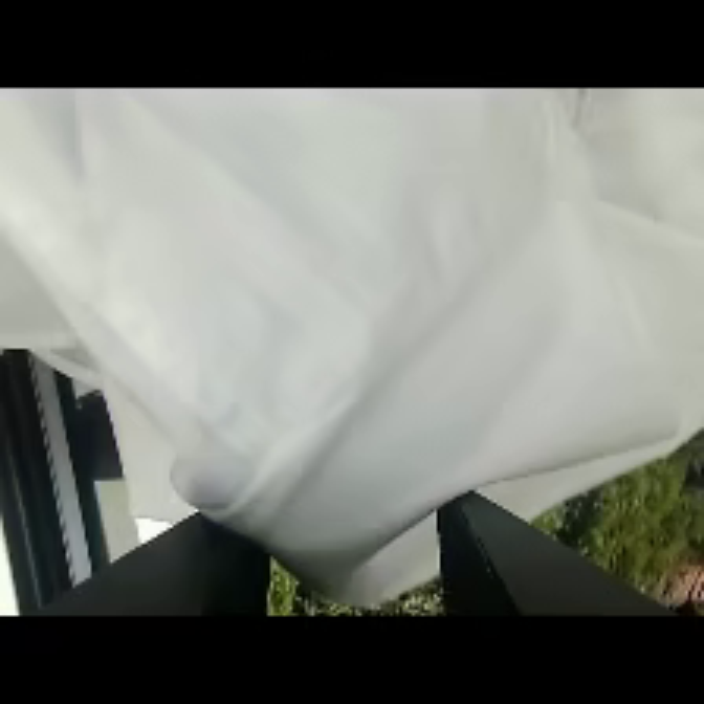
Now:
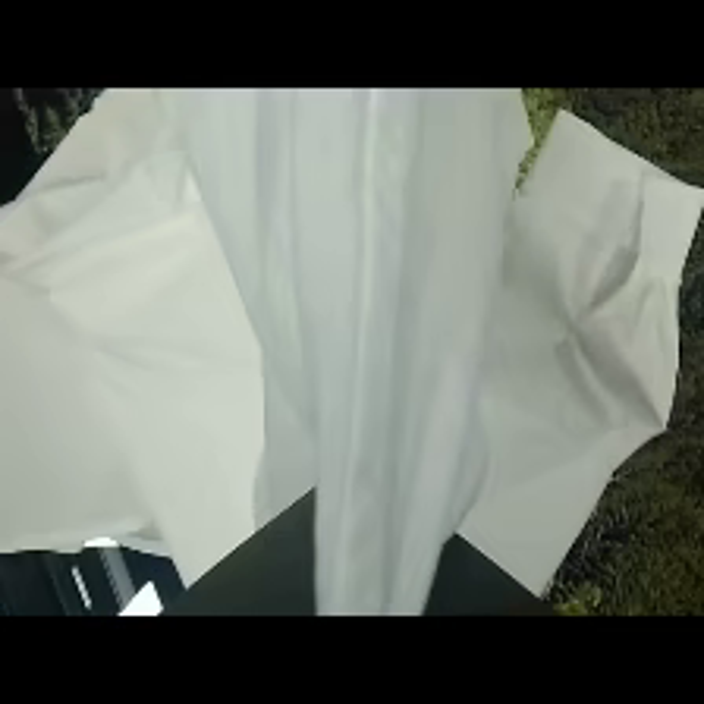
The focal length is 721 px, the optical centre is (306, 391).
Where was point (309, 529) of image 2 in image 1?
on the gripper
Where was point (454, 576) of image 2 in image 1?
on the gripper
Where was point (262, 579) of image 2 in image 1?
on the gripper
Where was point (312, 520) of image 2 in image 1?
on the gripper
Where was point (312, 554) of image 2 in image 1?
on the gripper
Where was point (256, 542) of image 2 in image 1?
on the gripper
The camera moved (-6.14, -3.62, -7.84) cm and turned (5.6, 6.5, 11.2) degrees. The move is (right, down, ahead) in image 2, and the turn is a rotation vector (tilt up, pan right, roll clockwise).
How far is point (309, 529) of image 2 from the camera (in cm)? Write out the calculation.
Match in image 1: it moves with the camera, so can't triangulate
Depth ~ 13.3 cm
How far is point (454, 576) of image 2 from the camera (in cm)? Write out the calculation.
Match in image 1: it moves with the camera, so can't triangulate
Depth ~ 11.3 cm
